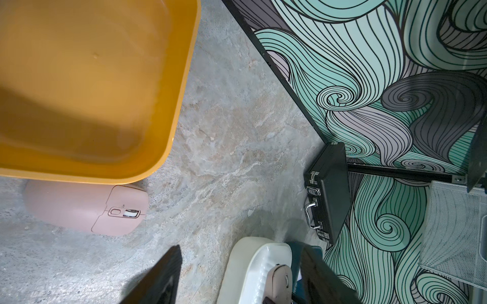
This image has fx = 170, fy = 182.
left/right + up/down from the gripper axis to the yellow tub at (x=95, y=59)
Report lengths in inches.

Shift 6.4 in to the left and 3.6 in up.

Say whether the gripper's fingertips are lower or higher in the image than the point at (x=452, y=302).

The gripper's fingertips are higher in the image.

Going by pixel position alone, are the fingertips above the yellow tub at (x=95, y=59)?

No.

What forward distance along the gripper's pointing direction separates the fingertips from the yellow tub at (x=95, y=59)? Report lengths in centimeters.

Around 15.6 cm forward.

